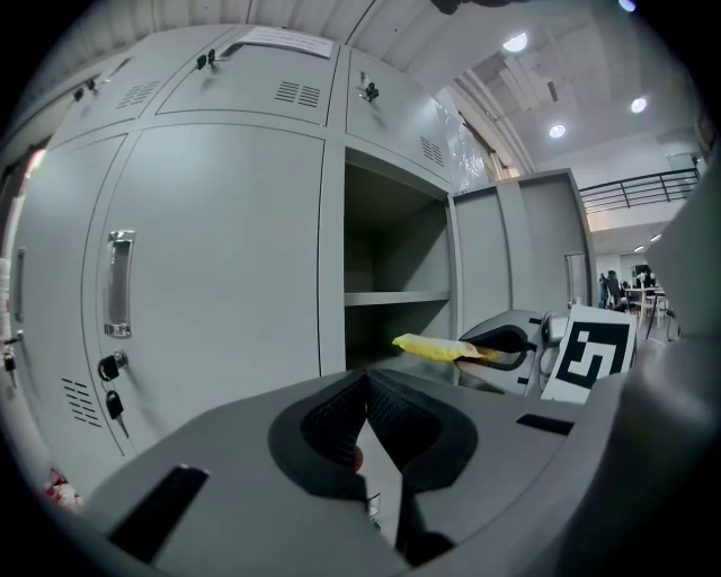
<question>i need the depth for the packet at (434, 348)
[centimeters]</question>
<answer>Approximately 21.2 cm.</answer>
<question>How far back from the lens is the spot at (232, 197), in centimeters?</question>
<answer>13.8 cm from the camera.</answer>
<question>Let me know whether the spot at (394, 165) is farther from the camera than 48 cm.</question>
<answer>no</answer>
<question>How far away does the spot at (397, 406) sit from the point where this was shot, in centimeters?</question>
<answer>About 7.4 cm.</answer>
